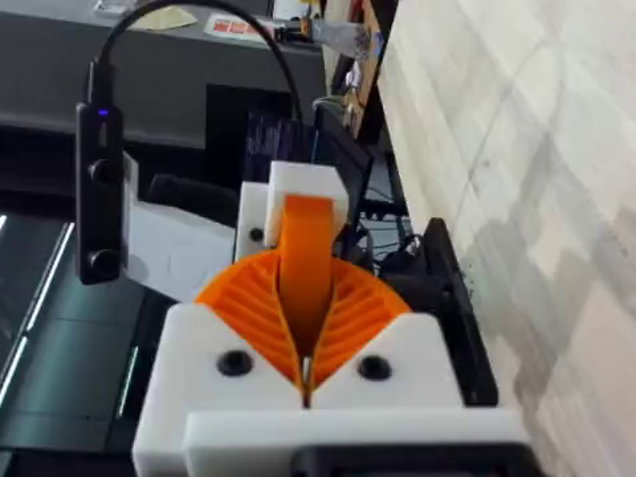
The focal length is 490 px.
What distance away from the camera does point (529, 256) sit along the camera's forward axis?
33.7cm

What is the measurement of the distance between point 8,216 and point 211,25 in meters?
1.824

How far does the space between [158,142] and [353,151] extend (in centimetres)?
268.2

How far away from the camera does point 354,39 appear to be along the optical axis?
143.9 centimetres

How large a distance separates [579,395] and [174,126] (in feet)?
10.789

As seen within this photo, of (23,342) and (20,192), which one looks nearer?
(20,192)

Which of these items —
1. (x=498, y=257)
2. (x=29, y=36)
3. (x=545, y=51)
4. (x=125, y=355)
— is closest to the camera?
(x=545, y=51)

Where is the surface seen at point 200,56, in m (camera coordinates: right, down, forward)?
(-0.715, -1.111, 2.903)

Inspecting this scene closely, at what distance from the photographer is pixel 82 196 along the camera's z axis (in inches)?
11.91

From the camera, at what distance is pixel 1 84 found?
9.715 ft

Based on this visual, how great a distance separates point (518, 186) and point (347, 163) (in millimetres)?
665

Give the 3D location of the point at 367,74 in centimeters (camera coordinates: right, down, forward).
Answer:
(13.9, -46.4, 137.4)

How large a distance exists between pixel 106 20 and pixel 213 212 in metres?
3.039

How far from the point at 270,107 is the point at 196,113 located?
4.773ft

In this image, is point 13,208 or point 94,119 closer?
point 94,119

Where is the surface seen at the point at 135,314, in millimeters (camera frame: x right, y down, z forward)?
(-1426, 596, 3733)

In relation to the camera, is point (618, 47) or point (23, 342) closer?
point (618, 47)

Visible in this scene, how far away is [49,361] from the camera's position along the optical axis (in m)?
3.288

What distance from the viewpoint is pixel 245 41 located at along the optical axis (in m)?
2.908

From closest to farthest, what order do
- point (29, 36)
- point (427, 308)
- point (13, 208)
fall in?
point (427, 308)
point (29, 36)
point (13, 208)

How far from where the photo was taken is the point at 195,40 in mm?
2830

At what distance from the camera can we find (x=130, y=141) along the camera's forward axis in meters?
3.295

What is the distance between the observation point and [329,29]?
1390 millimetres
